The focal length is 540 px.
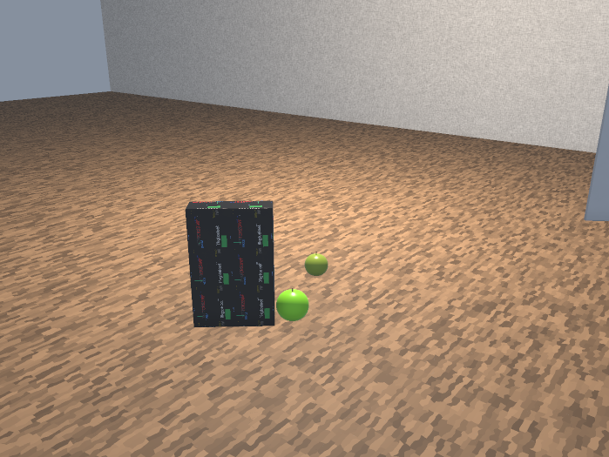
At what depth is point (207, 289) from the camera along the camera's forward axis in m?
1.22

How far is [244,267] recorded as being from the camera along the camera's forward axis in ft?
3.96

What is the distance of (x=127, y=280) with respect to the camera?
148.4 centimetres

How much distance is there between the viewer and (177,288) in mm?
1441

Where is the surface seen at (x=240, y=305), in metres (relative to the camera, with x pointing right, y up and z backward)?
(-0.145, -0.174, -1.239)

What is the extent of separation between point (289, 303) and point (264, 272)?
98 mm

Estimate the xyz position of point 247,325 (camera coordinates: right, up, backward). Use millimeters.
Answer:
(-131, -225, -1259)

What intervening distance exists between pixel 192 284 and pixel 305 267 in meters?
0.38

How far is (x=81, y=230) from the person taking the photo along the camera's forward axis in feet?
6.07

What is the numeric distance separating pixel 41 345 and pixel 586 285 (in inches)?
53.49

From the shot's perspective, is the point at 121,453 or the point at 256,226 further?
the point at 256,226

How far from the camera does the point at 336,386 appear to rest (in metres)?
1.05

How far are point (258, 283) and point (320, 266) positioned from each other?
300mm

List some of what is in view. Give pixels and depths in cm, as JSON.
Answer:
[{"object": "box", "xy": [231, 263], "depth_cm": 120.3}]

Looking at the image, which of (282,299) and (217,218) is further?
(282,299)

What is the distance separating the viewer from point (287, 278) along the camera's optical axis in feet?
4.93

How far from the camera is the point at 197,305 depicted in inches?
48.65

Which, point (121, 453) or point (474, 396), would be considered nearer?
point (121, 453)
